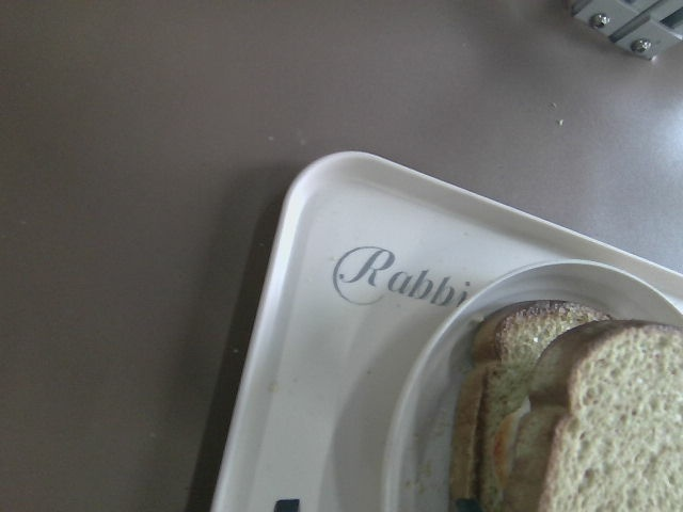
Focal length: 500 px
[request] The surface at (573, 491): less than 36 centimeters from camera?
A. No
B. Yes
[reply] B
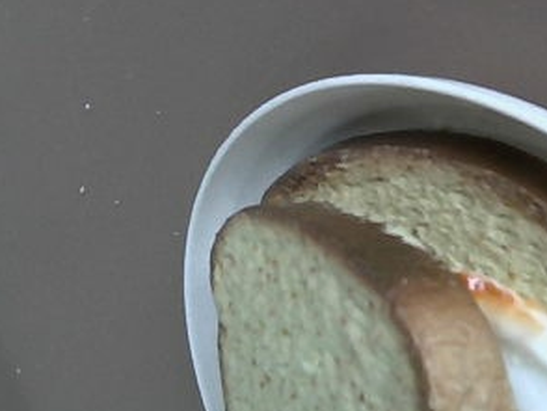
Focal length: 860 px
[request] The surface at (12, 69): less than 20 centimeters from camera?
A. No
B. Yes
[reply] A
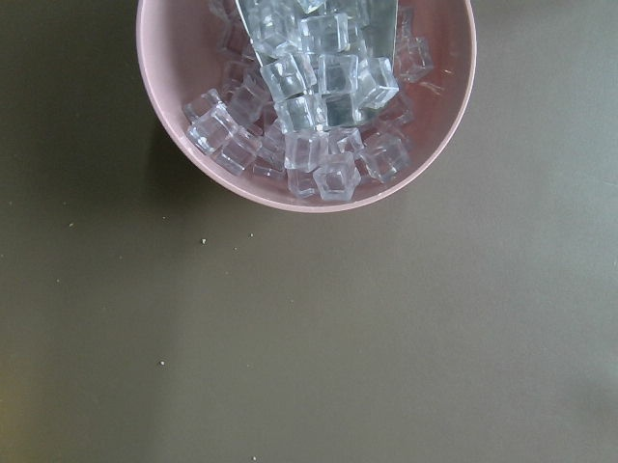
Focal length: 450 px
[request] The surface at (240, 428): less than 10 centimeters from camera?
A. No
B. Yes
[reply] A
